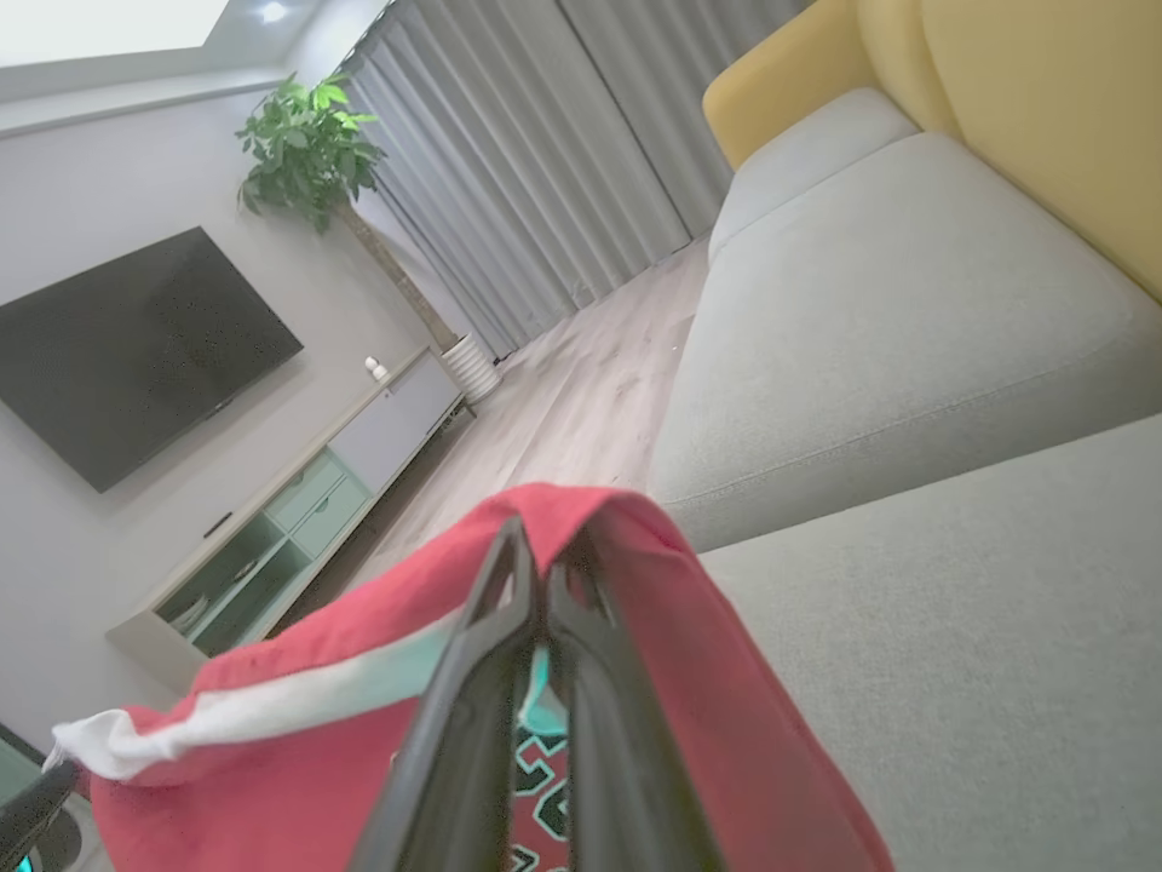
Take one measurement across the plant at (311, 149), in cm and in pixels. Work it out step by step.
Actual span ≈ 78.6 cm
Endpoints: (246, 205), (353, 114)
Apparent span = √((353 − 246)² + (205 − 114)²) = 140 px
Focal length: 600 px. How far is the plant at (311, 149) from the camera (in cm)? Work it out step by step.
Distance from the camera = focal length × actual span ÷ apparent span = 600 × 78.6 ÷ 140 = 336.9 cm
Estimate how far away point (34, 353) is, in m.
2.161
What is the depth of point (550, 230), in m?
3.846
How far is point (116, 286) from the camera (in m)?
2.459
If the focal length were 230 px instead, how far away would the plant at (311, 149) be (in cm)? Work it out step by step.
Distance from the camera = focal length × actual span ÷ apparent span = 230 × 78.6 ÷ 140 = 129.1 cm
